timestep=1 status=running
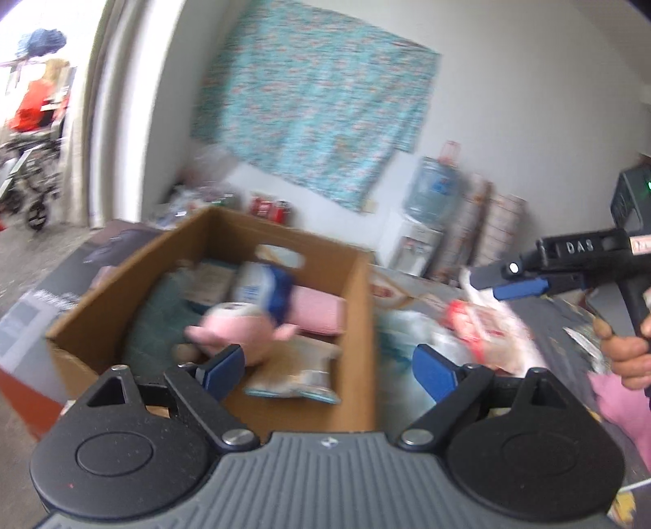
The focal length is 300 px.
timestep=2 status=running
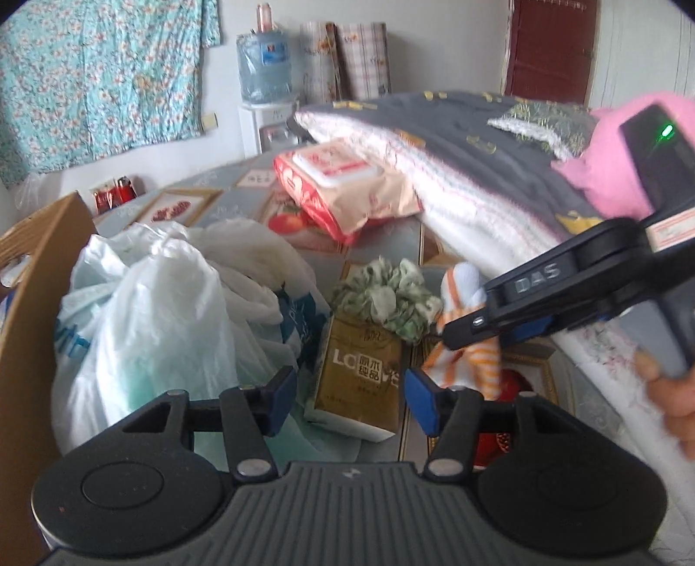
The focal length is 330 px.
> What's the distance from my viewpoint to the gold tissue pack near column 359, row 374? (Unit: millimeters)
182 mm
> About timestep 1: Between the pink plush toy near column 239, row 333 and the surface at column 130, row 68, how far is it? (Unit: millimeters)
1449 mm
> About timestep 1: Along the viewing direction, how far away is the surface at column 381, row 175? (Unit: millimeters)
1759 mm
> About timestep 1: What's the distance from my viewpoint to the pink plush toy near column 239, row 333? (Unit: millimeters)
314 mm
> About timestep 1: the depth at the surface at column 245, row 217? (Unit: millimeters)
493 mm
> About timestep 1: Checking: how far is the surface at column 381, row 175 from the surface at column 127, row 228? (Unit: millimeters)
1485 mm
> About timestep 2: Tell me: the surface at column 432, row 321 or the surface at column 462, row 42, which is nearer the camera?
The surface at column 432, row 321
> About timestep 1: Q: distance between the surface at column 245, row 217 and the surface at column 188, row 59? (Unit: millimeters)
1346 mm
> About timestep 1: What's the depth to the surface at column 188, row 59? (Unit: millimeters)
1146 mm
